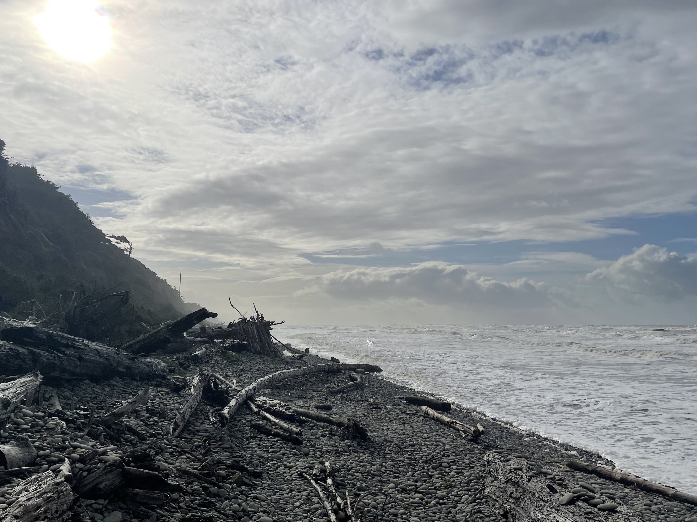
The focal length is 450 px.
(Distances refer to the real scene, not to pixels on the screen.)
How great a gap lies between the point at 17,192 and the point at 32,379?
34.8 metres

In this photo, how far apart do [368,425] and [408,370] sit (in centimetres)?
1243

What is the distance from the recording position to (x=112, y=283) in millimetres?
38482

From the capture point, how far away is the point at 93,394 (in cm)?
1032

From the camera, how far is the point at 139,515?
5.61m

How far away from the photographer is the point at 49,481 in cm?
497

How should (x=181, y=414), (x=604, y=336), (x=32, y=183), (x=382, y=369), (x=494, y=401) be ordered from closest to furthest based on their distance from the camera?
(x=181, y=414)
(x=494, y=401)
(x=382, y=369)
(x=32, y=183)
(x=604, y=336)

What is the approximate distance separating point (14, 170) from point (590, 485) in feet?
160

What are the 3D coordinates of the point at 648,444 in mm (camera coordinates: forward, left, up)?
(11321, -7420, -4547)

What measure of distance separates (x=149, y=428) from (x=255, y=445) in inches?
83.2

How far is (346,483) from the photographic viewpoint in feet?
26.1

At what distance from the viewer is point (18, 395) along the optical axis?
302 inches

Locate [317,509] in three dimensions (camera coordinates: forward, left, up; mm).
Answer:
(6842, 466, -3694)

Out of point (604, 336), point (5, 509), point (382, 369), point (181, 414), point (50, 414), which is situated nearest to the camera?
point (5, 509)

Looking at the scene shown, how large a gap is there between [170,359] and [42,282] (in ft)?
44.1

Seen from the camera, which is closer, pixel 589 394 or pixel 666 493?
pixel 666 493

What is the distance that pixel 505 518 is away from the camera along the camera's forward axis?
672cm

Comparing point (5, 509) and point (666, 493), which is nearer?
point (5, 509)

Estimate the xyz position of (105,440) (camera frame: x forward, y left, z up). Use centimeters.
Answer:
(745, 394, -291)

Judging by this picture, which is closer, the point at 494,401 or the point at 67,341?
the point at 67,341

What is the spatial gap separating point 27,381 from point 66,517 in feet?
16.0

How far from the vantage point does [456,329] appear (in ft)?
256

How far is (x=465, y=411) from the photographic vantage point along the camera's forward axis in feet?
47.7
